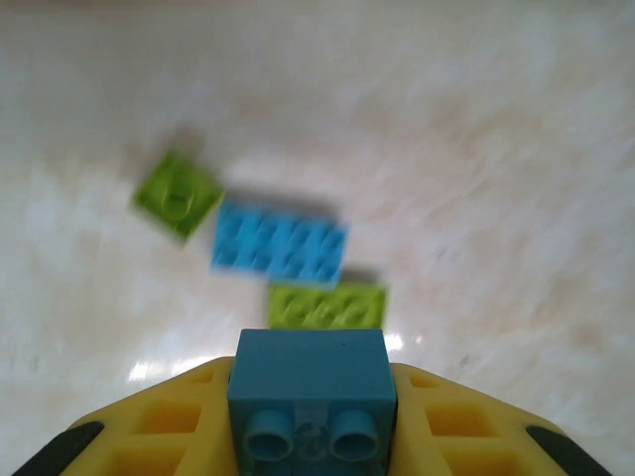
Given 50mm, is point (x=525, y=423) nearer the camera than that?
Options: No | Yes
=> No
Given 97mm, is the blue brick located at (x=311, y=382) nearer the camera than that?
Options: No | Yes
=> Yes
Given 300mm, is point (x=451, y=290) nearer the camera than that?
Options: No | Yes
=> Yes
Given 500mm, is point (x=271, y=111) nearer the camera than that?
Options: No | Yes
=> Yes
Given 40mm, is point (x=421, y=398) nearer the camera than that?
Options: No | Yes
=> No
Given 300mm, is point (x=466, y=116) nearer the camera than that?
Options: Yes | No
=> Yes
